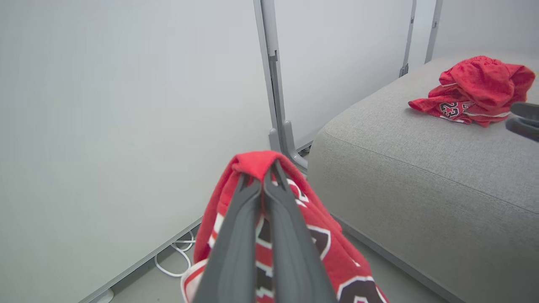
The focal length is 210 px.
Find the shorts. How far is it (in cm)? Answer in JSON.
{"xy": [476, 91], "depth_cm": 35.5}
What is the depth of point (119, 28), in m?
0.400
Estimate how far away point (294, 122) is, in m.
0.856
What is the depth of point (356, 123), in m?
0.493
